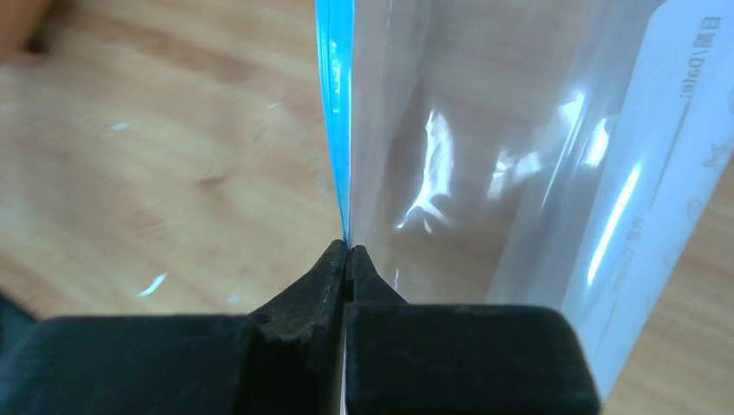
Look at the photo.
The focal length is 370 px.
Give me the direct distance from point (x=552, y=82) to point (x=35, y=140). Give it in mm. 327 mm.
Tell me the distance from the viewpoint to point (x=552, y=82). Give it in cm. 13 cm.
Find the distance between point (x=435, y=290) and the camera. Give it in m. 0.17 m.
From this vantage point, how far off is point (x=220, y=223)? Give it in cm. 21 cm.
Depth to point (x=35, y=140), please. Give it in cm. 26 cm.
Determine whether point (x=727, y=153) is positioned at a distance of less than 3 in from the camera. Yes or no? No.
